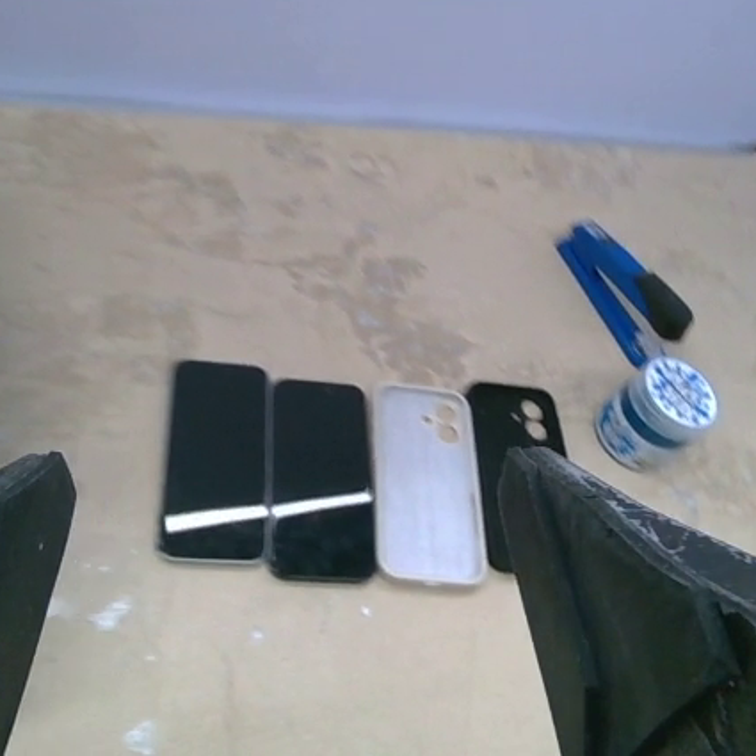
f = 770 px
Q: In this wrist-cam shot, is the white phone case located at 431,538 right of the fingers? Write 1 for yes and 0 for no.
A: 1
Q: Going 4 in along the direction the fingers point: short of the white phone case located at 431,538 still? Write 1 for yes and 0 for no.
A: 1
